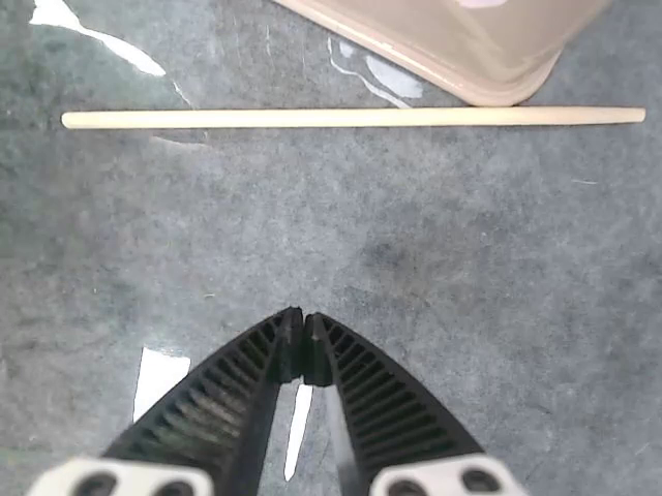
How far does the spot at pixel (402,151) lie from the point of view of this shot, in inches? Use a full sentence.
From the lens, the spot at pixel (402,151) is about 6.3 in away.
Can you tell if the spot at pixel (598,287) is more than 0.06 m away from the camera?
Yes.
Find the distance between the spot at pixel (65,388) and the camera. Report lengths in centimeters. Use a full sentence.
The camera sees the spot at pixel (65,388) at a depth of 17.2 cm.
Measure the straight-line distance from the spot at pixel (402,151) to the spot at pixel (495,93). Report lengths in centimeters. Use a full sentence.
The vector from the spot at pixel (402,151) to the spot at pixel (495,93) has a length of 3.5 cm.
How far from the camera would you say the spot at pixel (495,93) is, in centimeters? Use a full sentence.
In this image, the depth of the spot at pixel (495,93) is roughly 15.4 cm.
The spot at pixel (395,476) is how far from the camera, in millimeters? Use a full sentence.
Looking through the camera, the spot at pixel (395,476) is about 73 mm away.
